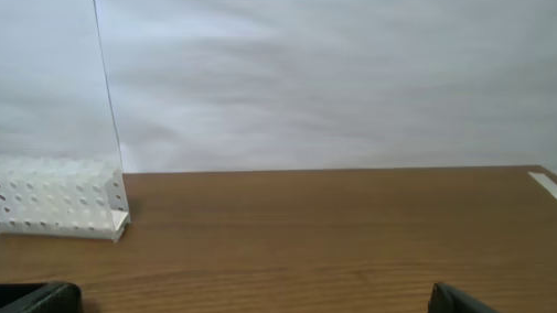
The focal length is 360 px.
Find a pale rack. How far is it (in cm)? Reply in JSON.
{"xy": [45, 196], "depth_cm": 46.0}
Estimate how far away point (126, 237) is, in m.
0.486
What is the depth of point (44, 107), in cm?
58.6
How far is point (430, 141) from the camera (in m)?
0.647
